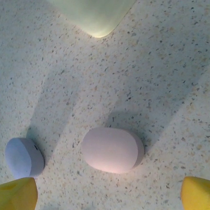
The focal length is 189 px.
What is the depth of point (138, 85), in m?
0.19
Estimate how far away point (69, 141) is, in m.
0.23
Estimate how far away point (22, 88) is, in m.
0.28
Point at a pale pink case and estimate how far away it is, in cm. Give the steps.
Position in the image: (112, 150)
Edge pixels: (81, 145), (143, 154)
Apparent size = sqrt((143 - 81)^2 + (154 - 145)^2) = 63 px
Real size: about 6.1 cm
Depth = focal length * real size / apparent size = 189 * 6.1 / 63 = 18.3 cm
